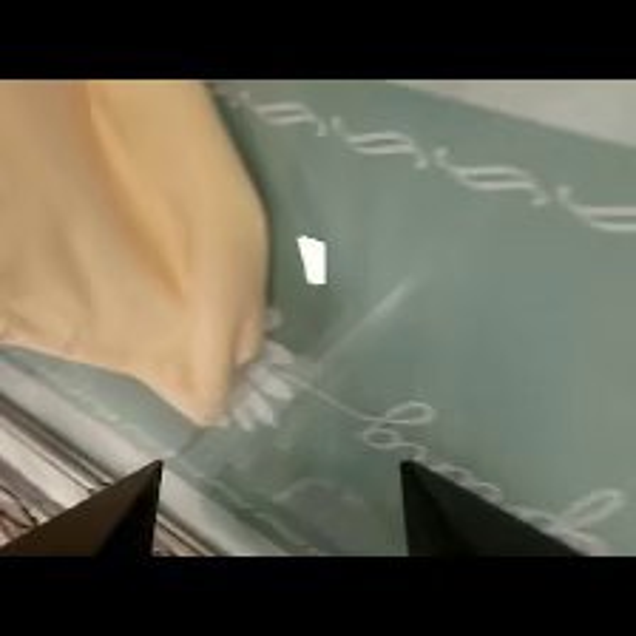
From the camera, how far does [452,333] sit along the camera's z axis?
0.225 m

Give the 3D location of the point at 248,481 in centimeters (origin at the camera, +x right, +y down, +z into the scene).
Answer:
(-1.5, 6.8, 35.0)

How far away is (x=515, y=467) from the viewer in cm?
23.7

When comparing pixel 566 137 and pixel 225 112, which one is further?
pixel 225 112

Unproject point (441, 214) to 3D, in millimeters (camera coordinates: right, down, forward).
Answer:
(52, -44, 206)

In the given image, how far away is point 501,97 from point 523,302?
6.1 cm

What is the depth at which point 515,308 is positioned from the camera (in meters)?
0.206

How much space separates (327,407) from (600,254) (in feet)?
0.430

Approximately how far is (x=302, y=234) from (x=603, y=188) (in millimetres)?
103

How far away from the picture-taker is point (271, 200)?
243mm

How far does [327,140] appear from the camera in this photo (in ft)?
0.710

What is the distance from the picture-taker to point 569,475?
8.84 inches

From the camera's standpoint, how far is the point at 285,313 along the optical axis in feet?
0.882

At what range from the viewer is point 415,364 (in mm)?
241

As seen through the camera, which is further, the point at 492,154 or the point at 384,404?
the point at 384,404

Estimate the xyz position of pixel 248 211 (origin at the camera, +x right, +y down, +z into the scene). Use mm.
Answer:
(-10, -53, 240)

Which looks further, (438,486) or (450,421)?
(450,421)

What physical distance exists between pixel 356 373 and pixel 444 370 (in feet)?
0.129

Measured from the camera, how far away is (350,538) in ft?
1.055

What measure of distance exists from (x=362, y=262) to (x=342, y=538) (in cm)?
15.6

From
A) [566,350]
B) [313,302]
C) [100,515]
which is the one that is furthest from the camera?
[313,302]

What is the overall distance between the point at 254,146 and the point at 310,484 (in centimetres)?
16.3

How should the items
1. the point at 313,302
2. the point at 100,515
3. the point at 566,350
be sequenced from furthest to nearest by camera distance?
1. the point at 313,302
2. the point at 566,350
3. the point at 100,515
